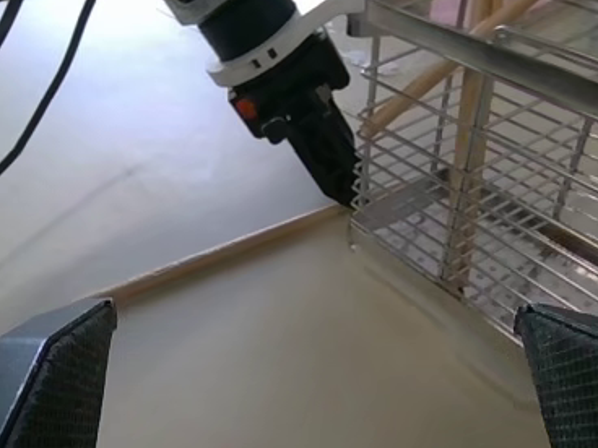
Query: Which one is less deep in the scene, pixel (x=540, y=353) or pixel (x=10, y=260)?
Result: Pixel (x=540, y=353).
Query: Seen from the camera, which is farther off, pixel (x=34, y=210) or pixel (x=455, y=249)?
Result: Pixel (x=34, y=210).
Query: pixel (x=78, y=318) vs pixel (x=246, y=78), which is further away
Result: Pixel (x=246, y=78).
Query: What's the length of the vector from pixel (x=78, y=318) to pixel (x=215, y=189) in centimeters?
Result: About 33.1 centimetres.
